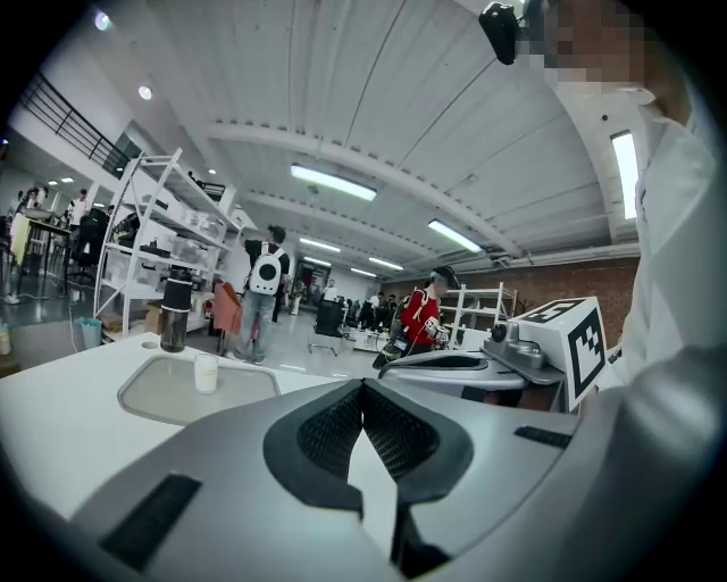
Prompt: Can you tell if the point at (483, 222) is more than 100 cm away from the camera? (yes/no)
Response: Yes.

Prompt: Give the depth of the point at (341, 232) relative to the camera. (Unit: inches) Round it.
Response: 179 in.

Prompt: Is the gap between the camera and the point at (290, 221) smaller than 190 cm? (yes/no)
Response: No.

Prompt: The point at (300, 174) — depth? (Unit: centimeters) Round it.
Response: 201 cm.

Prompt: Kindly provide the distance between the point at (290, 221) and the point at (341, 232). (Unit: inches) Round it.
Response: 59 in.

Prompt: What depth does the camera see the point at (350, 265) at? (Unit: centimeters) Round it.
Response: 492 cm.

